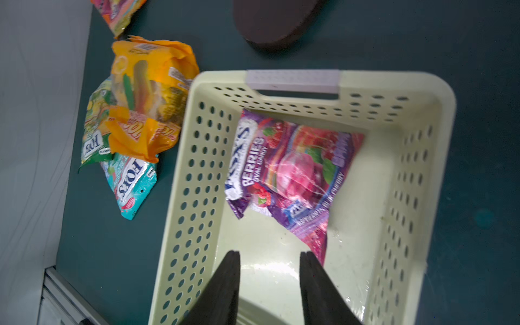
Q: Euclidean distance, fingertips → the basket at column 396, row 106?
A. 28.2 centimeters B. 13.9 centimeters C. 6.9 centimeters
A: B
